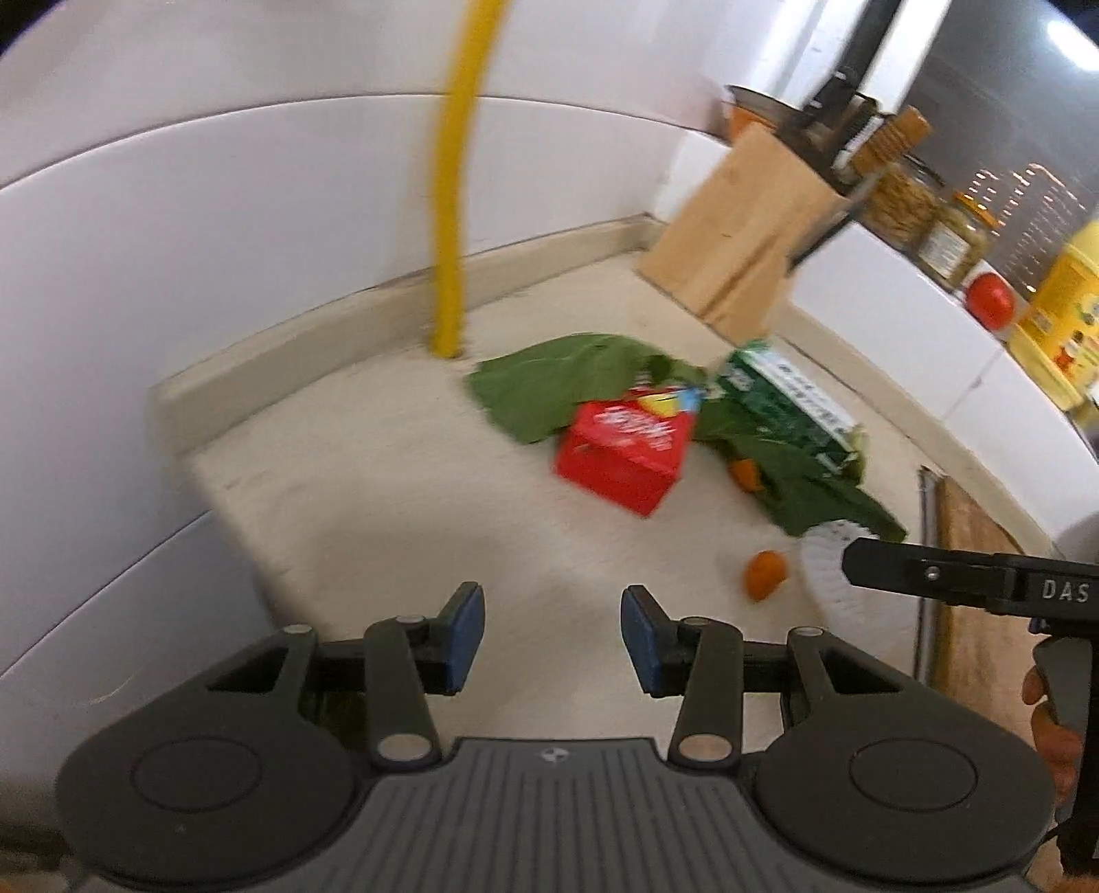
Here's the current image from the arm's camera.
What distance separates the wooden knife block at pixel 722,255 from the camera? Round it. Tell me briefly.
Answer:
It's about 45 cm away.
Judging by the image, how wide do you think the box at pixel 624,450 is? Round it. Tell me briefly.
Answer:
6 cm
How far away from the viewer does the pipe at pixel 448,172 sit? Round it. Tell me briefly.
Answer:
It's 26 cm away.
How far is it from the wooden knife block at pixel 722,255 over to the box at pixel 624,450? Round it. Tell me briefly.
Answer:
Approximately 30 cm.
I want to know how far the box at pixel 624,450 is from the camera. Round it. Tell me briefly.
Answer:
Depth: 27 cm.
